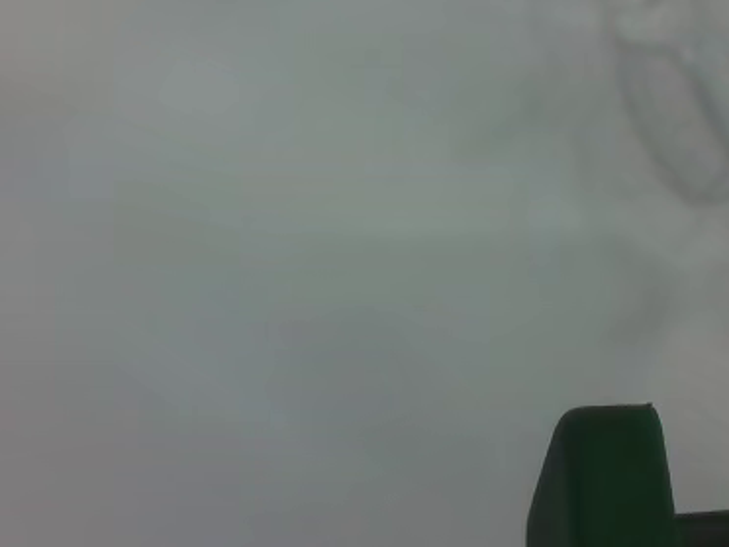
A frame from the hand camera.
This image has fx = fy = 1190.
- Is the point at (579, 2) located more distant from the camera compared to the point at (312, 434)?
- yes
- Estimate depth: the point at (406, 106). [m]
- about 0.376 m
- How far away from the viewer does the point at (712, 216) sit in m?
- about 0.349 m
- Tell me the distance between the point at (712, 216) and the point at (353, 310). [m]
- about 0.108 m
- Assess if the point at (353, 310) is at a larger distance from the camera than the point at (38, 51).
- no
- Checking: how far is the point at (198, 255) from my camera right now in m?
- about 0.355 m
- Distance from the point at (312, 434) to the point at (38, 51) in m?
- about 0.171 m
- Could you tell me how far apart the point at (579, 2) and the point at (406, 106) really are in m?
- about 0.071 m
